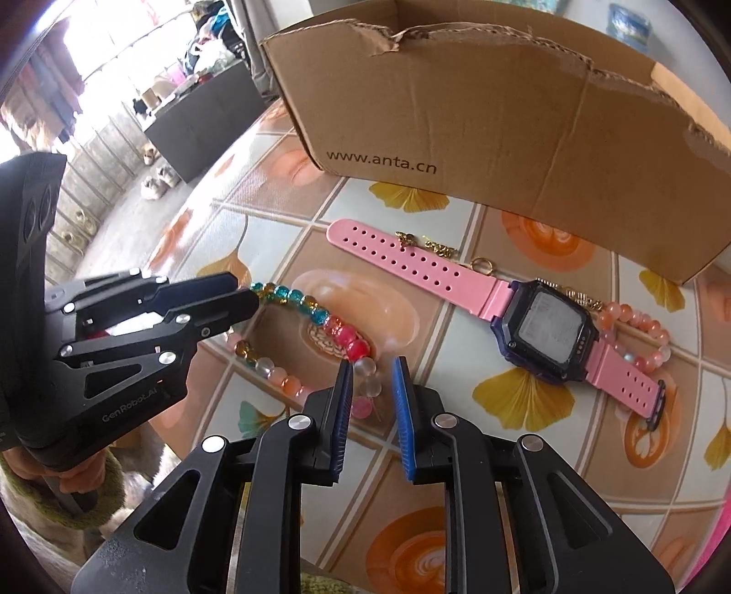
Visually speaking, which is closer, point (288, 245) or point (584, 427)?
point (584, 427)

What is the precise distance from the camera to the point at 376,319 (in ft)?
0.457

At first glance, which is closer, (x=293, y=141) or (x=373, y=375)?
(x=373, y=375)

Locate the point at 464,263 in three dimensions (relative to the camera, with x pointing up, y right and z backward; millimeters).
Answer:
(20, 49, -143)

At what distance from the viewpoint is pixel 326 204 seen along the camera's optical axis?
0.179m

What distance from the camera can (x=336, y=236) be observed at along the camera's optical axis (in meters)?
0.164

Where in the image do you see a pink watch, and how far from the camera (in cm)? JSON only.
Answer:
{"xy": [544, 322], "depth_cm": 10.8}

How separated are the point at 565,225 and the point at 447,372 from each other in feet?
0.357

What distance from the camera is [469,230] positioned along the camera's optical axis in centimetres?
15.0

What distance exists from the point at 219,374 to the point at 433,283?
0.128 metres

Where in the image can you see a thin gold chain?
(434, 247)

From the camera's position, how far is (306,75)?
4.27 inches

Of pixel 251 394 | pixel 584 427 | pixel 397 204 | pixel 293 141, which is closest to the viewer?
pixel 584 427

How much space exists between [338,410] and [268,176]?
19.8cm

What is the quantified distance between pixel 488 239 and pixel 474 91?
82 mm

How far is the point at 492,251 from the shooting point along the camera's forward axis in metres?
0.143

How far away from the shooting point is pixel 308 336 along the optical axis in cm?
14.2

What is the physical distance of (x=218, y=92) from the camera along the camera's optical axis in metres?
0.838

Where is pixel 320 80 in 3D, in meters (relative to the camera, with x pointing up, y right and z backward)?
(0.113, -0.026, -0.110)
